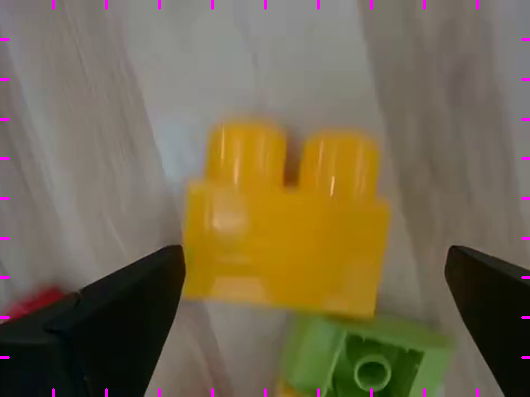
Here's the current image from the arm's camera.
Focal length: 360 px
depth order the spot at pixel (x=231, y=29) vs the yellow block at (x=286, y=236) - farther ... The spot at pixel (x=231, y=29).
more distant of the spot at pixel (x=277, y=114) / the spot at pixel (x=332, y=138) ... The spot at pixel (x=277, y=114).
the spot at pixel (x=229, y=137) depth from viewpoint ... 11.4 cm.
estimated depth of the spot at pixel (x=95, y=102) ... 14.0 cm.
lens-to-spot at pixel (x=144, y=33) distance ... 13.5 cm.
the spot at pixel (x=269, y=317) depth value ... 14.7 cm.
